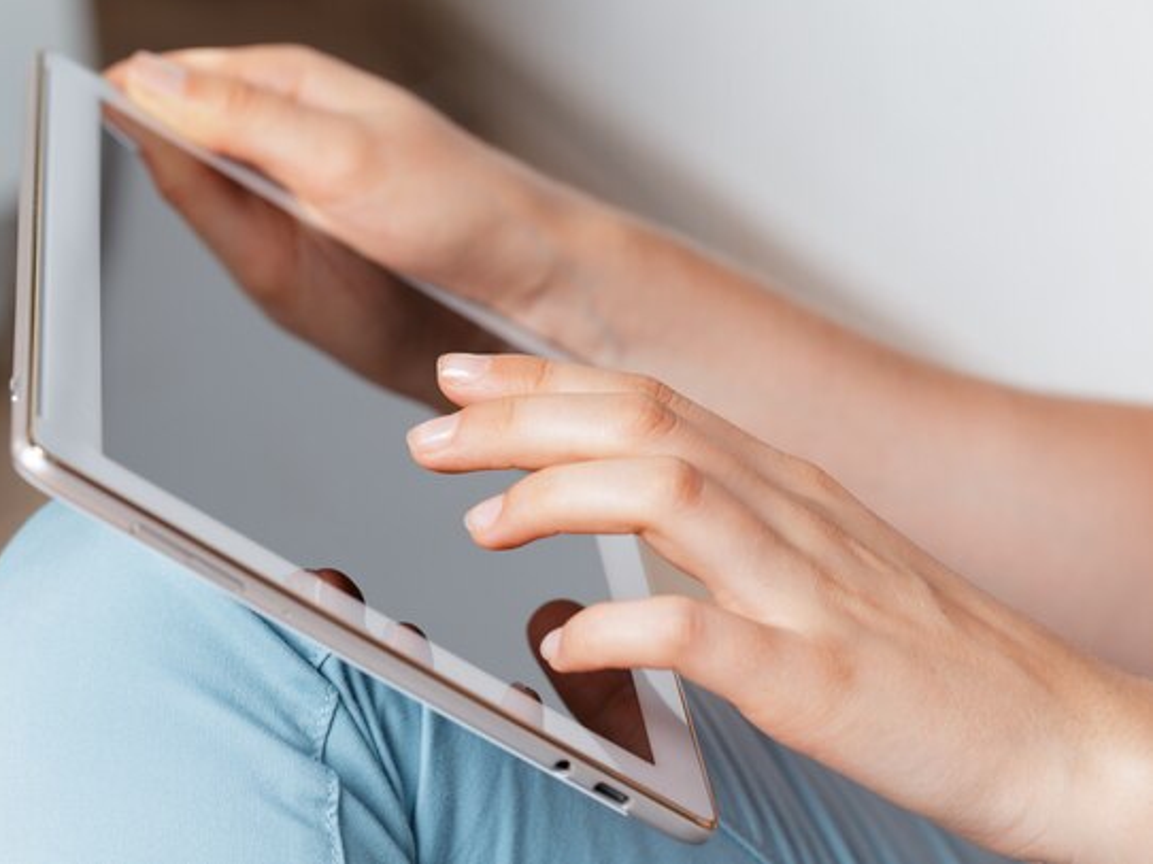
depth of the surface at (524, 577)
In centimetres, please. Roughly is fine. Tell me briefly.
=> Maybe 71 centimeters.
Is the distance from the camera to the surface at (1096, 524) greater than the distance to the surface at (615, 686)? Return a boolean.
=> True
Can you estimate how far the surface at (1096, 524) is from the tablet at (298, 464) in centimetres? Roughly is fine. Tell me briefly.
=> Close to 28 centimeters.
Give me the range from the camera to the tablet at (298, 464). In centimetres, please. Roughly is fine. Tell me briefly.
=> It's 71 centimeters away.
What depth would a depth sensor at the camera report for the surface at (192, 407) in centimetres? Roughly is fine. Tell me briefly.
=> Around 71 centimeters.
